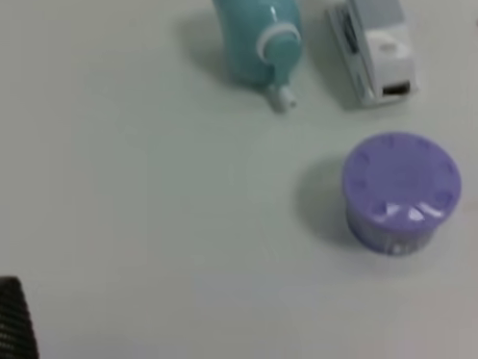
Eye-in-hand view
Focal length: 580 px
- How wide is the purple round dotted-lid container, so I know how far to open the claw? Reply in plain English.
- About 7.2 centimeters across.
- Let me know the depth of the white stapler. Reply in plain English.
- Approximately 44.9 centimeters.
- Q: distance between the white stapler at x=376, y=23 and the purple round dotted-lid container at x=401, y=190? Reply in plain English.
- Straight line: 14.3 centimeters.
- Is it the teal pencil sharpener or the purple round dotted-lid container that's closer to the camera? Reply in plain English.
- Pretty sure it's the purple round dotted-lid container.
